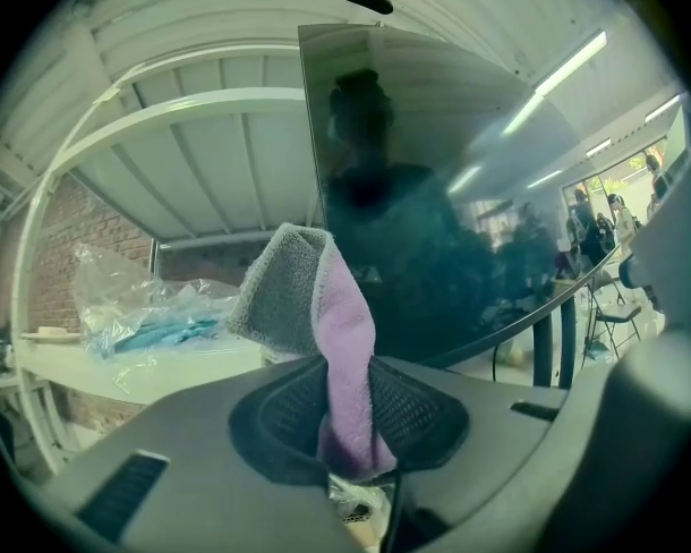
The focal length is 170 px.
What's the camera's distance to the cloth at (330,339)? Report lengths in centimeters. The cloth at (330,339) sits about 10.5 cm away.
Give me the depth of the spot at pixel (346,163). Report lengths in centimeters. Depth: 13.4 cm.
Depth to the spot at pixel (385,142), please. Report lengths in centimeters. 13.5 cm, roughly.
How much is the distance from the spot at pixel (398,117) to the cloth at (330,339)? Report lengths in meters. Somewhere around 0.218 m.
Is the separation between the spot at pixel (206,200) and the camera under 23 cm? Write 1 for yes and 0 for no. 0
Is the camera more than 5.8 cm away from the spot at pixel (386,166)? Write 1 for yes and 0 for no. 1
